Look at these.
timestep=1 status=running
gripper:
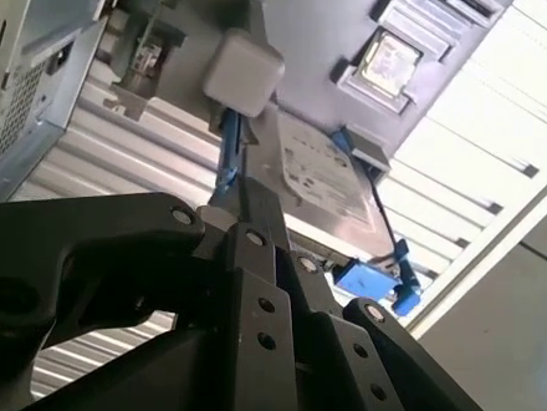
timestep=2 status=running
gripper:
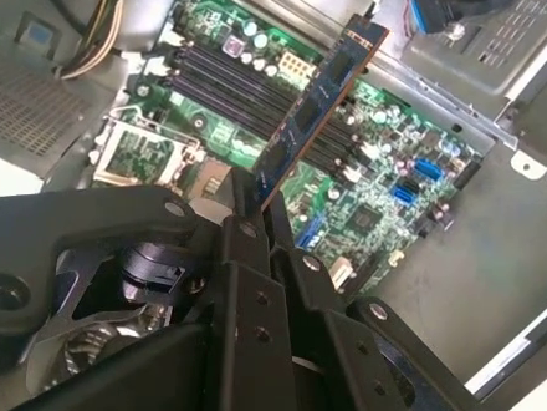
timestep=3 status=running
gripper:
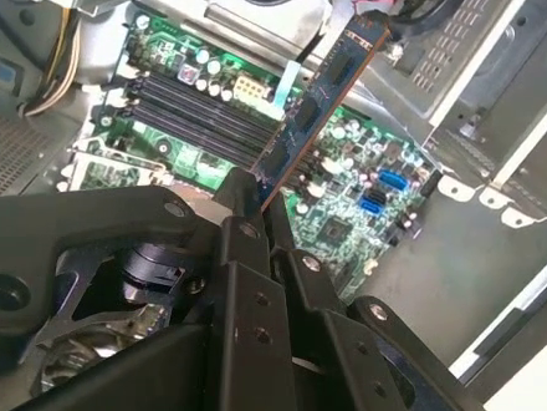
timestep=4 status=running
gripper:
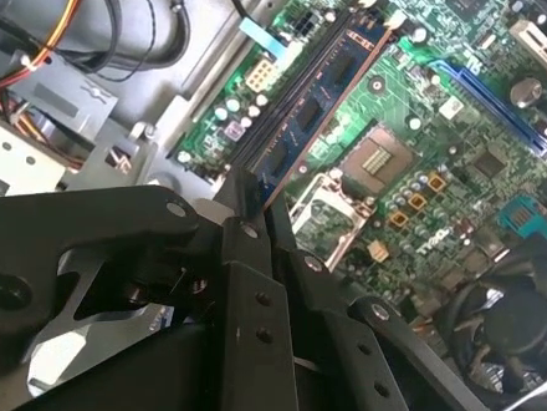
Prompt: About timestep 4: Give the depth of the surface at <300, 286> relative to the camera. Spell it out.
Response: Eleven centimetres

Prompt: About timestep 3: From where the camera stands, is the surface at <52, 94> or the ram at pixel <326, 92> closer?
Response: The ram at pixel <326, 92>

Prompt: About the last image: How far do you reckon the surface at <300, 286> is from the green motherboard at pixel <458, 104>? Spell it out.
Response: Twenty-seven centimetres

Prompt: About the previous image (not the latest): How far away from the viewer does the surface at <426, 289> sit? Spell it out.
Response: Thirty-four centimetres

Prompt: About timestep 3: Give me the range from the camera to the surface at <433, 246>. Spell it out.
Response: Thirty-six centimetres

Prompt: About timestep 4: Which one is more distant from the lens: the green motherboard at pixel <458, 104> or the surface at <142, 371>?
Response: The green motherboard at pixel <458, 104>

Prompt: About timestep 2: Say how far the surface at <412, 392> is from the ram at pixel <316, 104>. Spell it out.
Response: Eight centimetres

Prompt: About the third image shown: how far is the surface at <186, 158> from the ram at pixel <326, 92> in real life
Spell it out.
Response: Twenty-three centimetres

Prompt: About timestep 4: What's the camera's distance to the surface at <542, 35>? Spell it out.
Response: Thirty-one centimetres

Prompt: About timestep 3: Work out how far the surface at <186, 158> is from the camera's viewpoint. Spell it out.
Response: Thirty-six centimetres

